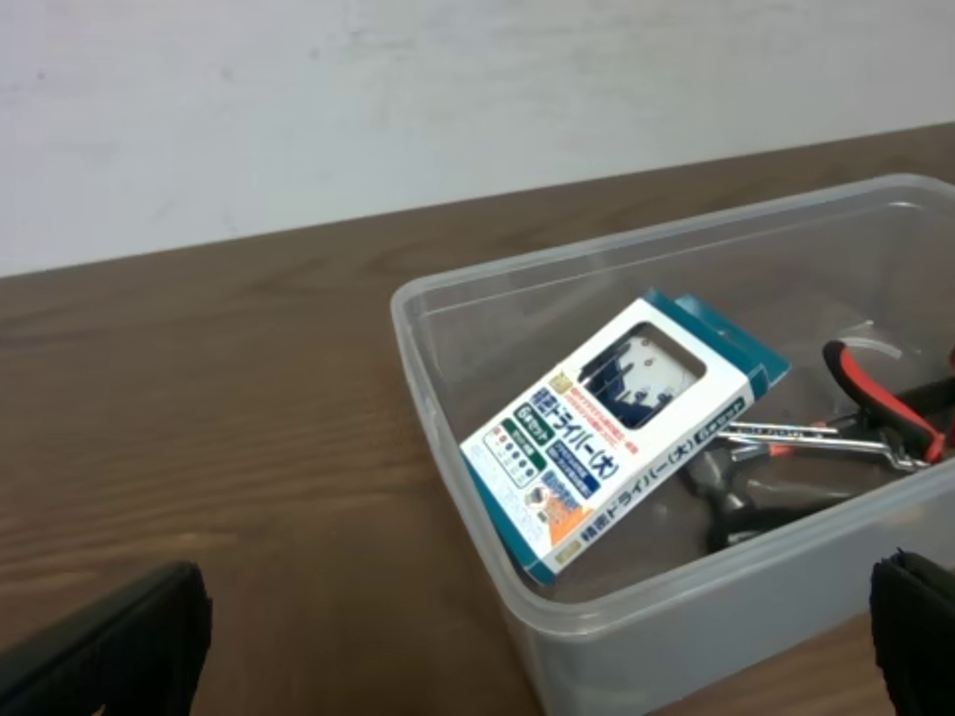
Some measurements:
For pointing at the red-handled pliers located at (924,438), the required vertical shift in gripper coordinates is down.
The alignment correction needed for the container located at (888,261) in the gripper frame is 20.0cm right and 4.7cm down.
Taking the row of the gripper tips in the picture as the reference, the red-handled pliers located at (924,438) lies above it.
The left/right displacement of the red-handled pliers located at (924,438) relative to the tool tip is 17.4cm right.
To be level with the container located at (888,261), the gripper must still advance 30.9cm.
